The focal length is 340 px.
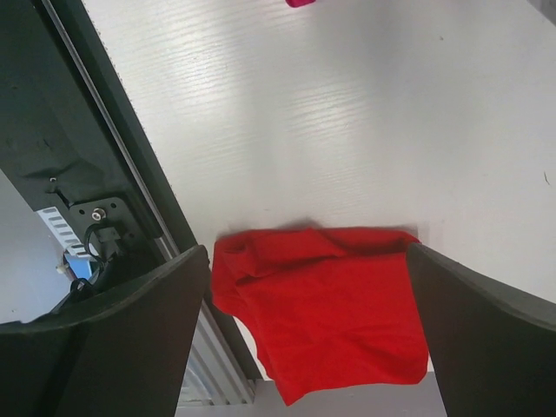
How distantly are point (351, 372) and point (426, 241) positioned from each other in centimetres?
22.4

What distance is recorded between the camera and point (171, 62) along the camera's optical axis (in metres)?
0.284

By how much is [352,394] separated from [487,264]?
0.296 meters

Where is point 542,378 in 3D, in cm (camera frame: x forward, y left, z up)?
(6.4, -5.0, -3.2)

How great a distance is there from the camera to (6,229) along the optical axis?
405mm

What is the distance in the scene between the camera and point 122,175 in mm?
352

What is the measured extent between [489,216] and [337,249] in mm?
159

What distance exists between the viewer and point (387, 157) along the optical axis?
1.051 ft

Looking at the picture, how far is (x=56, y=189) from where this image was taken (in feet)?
1.200

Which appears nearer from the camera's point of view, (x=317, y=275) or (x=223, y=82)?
(x=223, y=82)

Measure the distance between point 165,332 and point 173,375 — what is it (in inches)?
0.76

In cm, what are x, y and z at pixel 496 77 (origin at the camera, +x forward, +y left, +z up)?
(27.0, -17.5, 10.9)

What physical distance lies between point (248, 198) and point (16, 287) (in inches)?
14.54

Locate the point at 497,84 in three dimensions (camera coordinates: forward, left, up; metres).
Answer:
(0.273, -0.177, 0.104)

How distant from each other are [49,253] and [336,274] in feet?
1.180

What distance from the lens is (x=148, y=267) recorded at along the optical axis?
41.2 centimetres

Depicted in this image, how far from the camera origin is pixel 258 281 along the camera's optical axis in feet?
1.298

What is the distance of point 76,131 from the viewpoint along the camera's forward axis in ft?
1.065

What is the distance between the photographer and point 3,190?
1.220ft

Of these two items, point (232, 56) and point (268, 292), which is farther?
point (268, 292)

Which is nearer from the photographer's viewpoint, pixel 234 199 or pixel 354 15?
pixel 354 15
